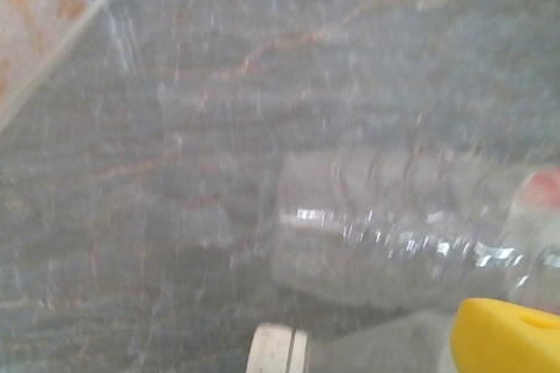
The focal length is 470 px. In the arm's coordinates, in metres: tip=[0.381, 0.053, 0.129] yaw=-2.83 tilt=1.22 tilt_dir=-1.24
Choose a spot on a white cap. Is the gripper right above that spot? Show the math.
White cap: pixel (276, 365)
Spot straight below the gripper: below the picture
Error right in the picture ≈ 0.014 m
Error up in the picture ≈ 0.015 m
Picture right, in the arm's axes = (cos(yaw), sin(yaw)) = (cos(-2.83), sin(-2.83)) = (-0.952, -0.307)
Picture up, in the arm's axes = (-sin(yaw), cos(yaw)) = (0.307, -0.952)
Move = error right · picture right + error up · picture up = 0.014 · (-0.952, -0.307) + 0.015 · (0.307, -0.952) = (-0.009, -0.019) m
Target = tip + move = (0.381, 0.053) + (-0.009, -0.019) = (0.372, 0.034) m
Length of the move = √((-0.009)² + (-0.019)²) = 0.021 m
Lined up (within 0.02 m)? 0.021 ≥ 0.02, so no
